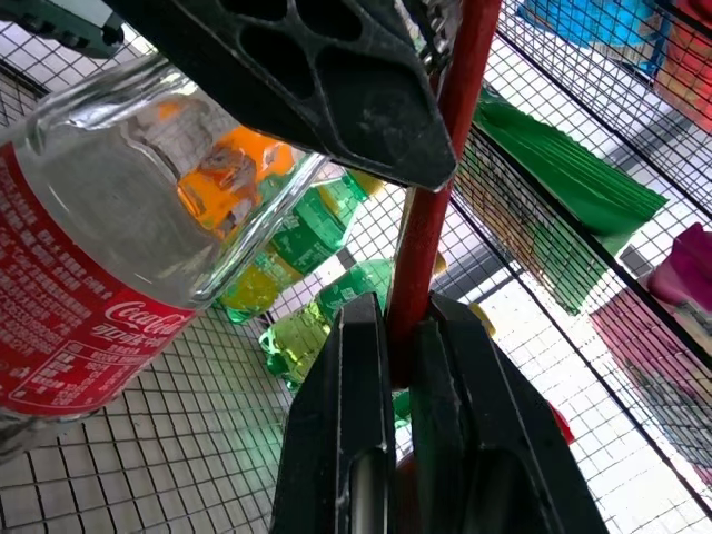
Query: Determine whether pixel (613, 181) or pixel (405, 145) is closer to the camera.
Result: pixel (405, 145)
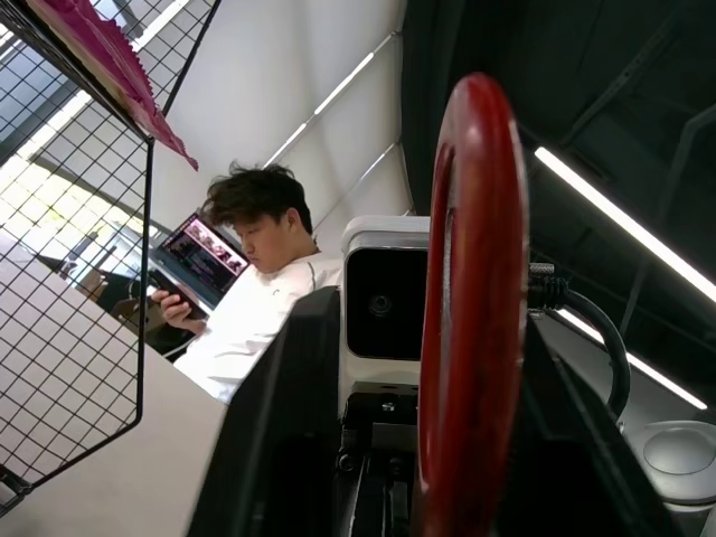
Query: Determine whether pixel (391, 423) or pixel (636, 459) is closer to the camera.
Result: pixel (636, 459)
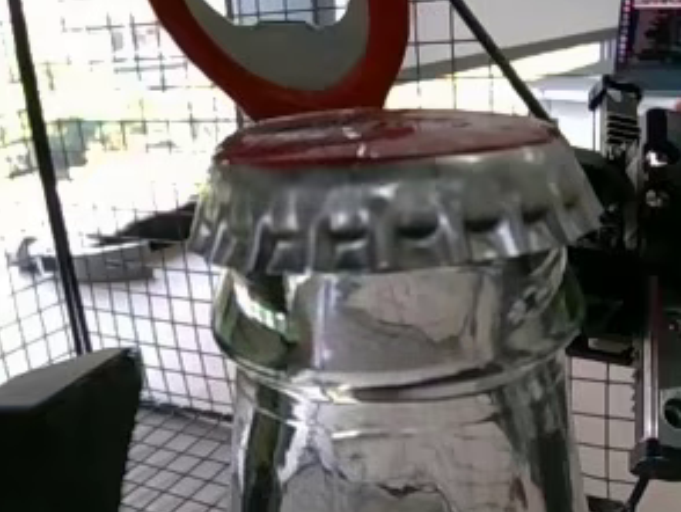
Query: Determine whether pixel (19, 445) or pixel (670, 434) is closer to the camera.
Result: pixel (19, 445)
